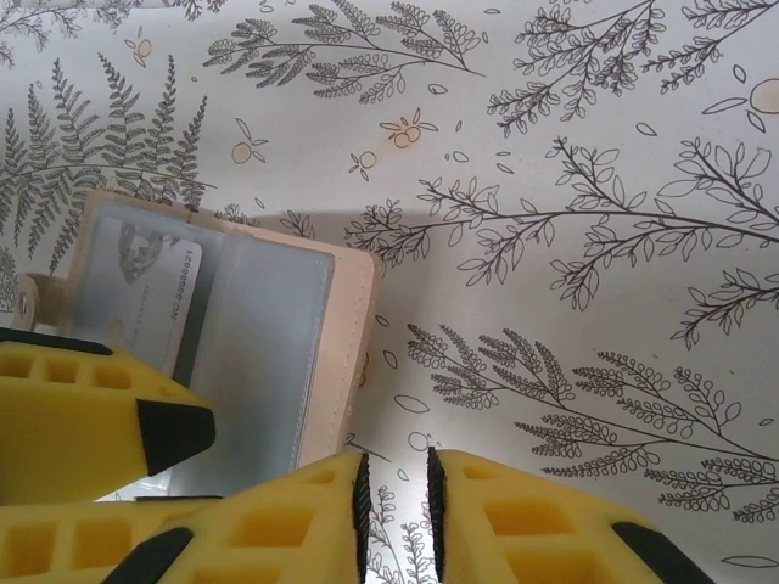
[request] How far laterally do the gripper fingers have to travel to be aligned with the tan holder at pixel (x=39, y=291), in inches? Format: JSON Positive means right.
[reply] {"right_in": -6}
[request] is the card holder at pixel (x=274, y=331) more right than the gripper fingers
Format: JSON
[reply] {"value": false}
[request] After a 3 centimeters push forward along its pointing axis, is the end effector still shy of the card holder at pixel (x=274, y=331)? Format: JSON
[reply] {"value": true}
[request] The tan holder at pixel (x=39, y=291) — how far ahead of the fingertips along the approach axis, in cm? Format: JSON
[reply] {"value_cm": 11}
